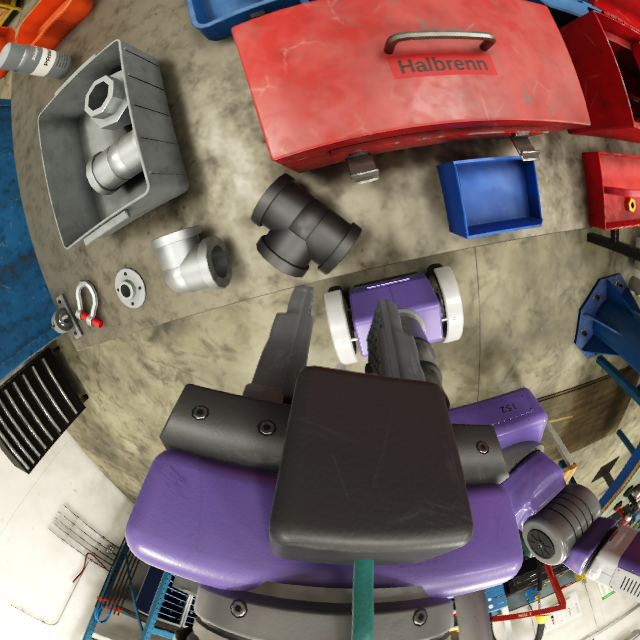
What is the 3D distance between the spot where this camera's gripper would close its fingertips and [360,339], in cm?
94.5

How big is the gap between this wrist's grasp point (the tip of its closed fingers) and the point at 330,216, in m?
0.246

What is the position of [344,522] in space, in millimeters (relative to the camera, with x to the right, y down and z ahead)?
(3, 27, 31)

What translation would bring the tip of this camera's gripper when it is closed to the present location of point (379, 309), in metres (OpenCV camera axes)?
(0.018, -0.002, -0.015)

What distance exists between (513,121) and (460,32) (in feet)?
0.368

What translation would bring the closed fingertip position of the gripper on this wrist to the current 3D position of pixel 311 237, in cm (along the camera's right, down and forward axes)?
(-2.3, -10.5, 20.5)

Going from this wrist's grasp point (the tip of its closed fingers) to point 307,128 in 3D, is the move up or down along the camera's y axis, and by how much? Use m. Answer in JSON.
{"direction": "up", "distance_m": 0.180}

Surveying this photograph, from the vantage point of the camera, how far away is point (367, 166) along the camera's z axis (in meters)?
0.288

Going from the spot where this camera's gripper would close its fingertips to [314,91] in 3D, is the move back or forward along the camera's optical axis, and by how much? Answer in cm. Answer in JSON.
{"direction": "forward", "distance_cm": 5.3}

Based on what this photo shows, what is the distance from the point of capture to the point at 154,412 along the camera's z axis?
194.5cm

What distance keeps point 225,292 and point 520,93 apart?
53.5 centimetres

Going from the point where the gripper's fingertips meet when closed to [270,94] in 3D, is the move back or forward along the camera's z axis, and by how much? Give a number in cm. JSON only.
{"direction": "forward", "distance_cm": 5.6}

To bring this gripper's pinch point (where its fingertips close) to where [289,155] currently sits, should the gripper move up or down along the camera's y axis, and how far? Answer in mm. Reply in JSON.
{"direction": "up", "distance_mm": 156}

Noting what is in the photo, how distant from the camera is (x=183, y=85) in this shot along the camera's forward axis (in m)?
0.333

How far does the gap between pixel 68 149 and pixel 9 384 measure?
220.4 centimetres

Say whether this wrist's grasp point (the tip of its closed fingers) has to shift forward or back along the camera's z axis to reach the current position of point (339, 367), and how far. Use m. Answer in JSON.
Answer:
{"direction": "back", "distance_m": 0.098}

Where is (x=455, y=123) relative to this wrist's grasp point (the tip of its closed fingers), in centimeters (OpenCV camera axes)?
(12.3, -19.3, 5.6)

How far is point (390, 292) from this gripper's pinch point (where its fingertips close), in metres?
1.002

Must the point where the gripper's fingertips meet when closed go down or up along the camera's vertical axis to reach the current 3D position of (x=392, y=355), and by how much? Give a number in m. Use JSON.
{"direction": "down", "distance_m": 0.018}

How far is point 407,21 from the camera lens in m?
0.163
